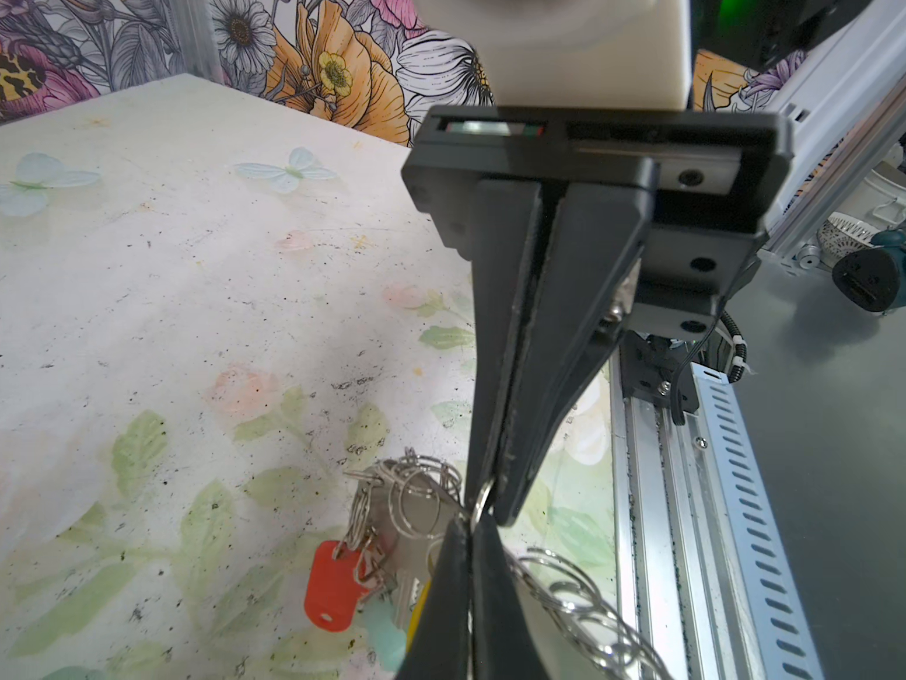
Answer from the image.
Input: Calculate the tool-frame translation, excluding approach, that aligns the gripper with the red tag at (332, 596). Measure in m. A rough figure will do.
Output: 0.07 m to the left, 0.13 m down
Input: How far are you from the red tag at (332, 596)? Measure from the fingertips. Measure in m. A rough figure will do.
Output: about 0.17 m
